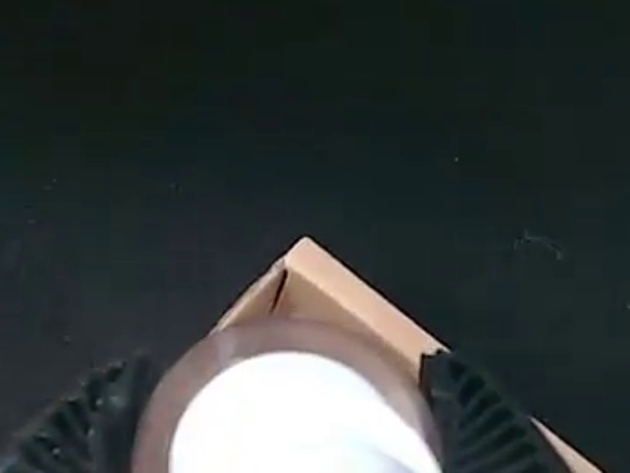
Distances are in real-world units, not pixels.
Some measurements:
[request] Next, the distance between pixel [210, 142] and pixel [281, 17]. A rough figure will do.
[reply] 41mm
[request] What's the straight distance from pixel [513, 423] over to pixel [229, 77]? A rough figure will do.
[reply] 132mm
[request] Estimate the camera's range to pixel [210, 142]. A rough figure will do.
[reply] 208mm
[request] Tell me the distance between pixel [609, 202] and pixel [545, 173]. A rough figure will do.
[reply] 17mm
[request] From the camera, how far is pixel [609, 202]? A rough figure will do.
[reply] 212mm
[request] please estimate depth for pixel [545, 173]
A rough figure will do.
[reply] 213mm
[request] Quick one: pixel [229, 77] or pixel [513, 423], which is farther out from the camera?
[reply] pixel [229, 77]
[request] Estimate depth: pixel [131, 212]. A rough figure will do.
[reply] 199mm
